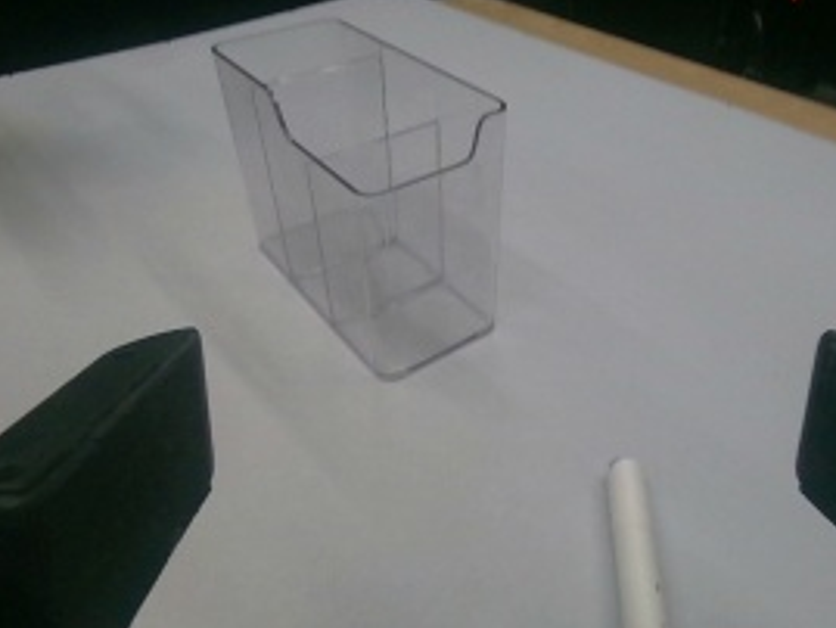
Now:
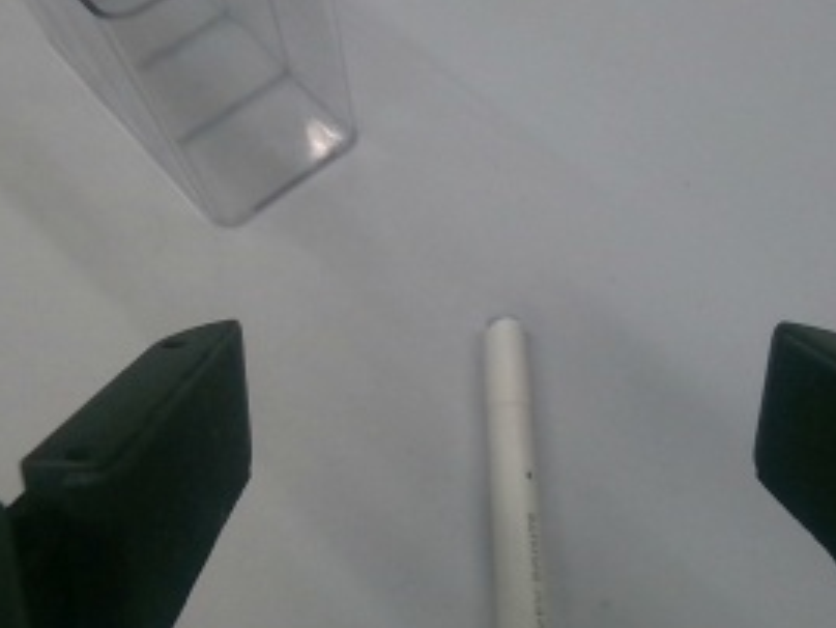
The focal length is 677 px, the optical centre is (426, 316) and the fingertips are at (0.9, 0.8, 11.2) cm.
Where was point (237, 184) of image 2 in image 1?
[397, 351]
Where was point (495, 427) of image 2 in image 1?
[623, 547]
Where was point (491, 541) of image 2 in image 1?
out of view
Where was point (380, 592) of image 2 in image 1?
out of view
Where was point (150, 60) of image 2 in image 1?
[349, 256]
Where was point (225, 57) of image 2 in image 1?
[392, 266]
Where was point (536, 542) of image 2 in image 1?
out of view
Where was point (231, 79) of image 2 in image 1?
[397, 280]
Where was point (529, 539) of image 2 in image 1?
out of view
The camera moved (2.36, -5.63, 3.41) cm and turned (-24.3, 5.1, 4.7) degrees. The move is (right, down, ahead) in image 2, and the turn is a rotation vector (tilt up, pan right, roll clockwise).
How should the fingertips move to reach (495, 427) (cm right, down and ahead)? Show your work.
Same point in image 1: (623, 547)
Lens distortion: small
With the camera's turn undone = (623, 547) rotated by (24.3, -5.1, -4.7) degrees = (557, 237)
Disparity in y = 237 − 427 = -190 px
Pixels from centre = 237 − 316 = -79 px
Depth = (focal length × move down − pixels from centre × move ahead) / disparity = (677 × (-5.63) − (-79) × 3.41) / (-190) = (-3811.51 − (-269.39)) / (-190) = -3542.12 / (-190) = 18.6 cm
Right of the camera = (x − centre x) × depth / focal length = (495 − 426) × 18.6 / 677 = 1.9 cm
Down from the camera = (y − centre y) × depth / focal length = (427 − 316) × 18.6 / 677 = 3.0 cm
From the fingertips = (right, down, depth) − fingertips = (1.9, 3.0, 18.6) − (0.9, 0.8, 11.2) = (1.0, 2.2, 7.4) cm
If I closed now, would that point be between the fingertips? no
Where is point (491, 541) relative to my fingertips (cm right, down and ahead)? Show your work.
Same point in image 1: out of view, so can't triangulate
Depth ≈ 18.0 cm
Right of the camera = (x − centre x) × depth / focal length = (491 − 426) × 18.0 / 677 = 1.7 cm
Down from the camera = (y − centre y) × depth / focal length = (541 − 316) × 18.0 / 677 = 6.0 cm
From the fingertips = (right, down, depth) − fingertips = (1.7, 6.0, 18.0) − (0.9, 0.8, 11.2) = (0.8, 5.2, 6.8) cm
If I closed now, would that point be between the fingertips? no
